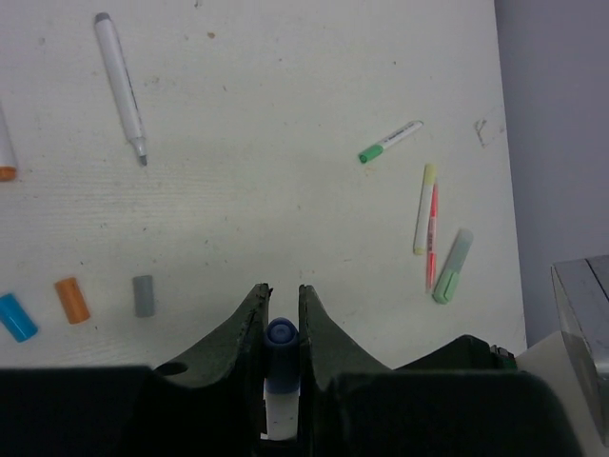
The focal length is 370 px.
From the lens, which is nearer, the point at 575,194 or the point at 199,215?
the point at 199,215

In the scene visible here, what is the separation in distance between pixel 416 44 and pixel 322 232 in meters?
0.310

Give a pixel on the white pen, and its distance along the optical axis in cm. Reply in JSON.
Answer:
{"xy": [282, 411], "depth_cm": 14.3}

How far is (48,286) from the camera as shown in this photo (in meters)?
0.246

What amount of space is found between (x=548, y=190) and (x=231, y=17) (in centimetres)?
59.3

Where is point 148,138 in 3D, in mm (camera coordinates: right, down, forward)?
(-127, -73, 289)

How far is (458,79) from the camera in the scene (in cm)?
55.8

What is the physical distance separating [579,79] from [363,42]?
0.409 meters

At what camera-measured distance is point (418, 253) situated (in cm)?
47.6

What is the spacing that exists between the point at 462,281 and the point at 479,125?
0.825 feet

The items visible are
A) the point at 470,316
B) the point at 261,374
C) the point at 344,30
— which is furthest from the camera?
the point at 470,316

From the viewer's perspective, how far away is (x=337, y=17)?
1.367ft

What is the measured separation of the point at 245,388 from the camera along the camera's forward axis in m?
0.075

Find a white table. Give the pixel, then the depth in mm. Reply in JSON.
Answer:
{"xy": [285, 219], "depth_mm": 361}

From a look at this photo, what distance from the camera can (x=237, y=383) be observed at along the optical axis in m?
0.066

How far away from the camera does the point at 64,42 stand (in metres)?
0.258

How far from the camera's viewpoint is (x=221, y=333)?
0.095 m

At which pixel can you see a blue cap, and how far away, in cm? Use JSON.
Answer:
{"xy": [17, 317], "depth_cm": 23.0}

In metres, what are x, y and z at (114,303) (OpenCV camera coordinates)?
(-0.143, 0.052, 0.269)

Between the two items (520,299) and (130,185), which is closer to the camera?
(130,185)

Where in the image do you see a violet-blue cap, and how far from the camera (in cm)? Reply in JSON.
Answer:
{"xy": [281, 335], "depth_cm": 12.6}
